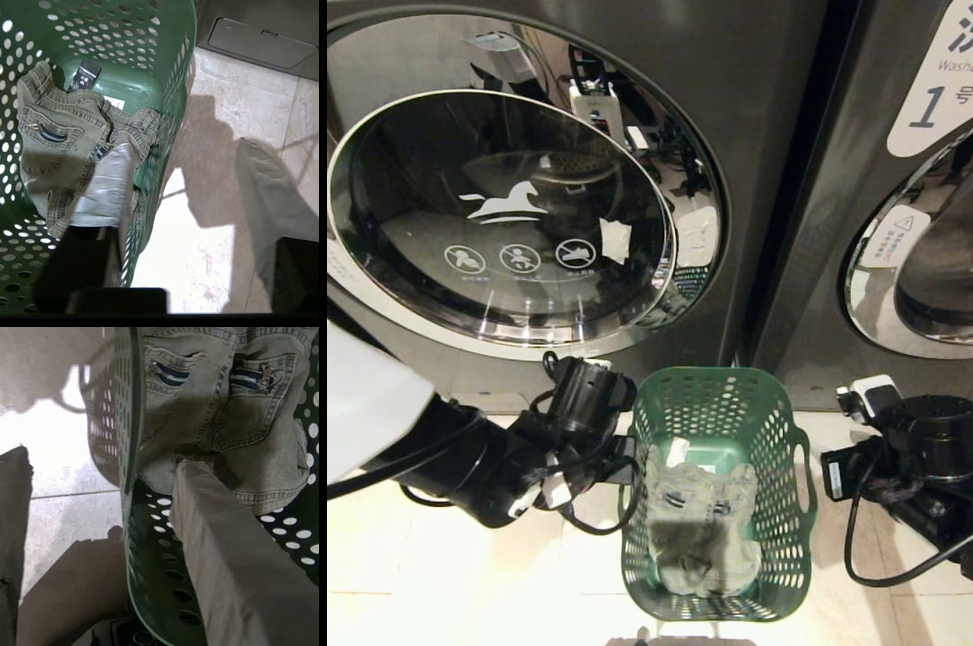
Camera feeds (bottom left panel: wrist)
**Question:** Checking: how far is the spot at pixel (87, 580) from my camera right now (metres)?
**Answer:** 0.664 m

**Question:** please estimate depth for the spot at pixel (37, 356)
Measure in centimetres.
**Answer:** 55.7 cm

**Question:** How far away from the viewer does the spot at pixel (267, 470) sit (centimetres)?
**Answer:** 49.8 cm

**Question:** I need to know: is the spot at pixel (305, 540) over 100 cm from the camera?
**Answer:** No

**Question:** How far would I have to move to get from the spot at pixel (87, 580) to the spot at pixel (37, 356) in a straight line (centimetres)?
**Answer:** 35.1 cm

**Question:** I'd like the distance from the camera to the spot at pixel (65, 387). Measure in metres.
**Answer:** 0.577 m

